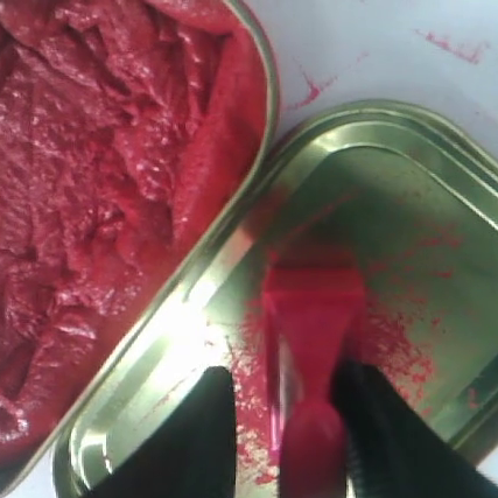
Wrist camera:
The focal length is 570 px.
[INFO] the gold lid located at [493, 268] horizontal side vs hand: right
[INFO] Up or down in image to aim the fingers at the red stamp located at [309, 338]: up
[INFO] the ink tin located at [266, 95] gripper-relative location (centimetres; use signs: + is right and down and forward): (-0.5, -6.1, 1.6)
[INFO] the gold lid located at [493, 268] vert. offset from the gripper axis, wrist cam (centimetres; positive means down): -2.1
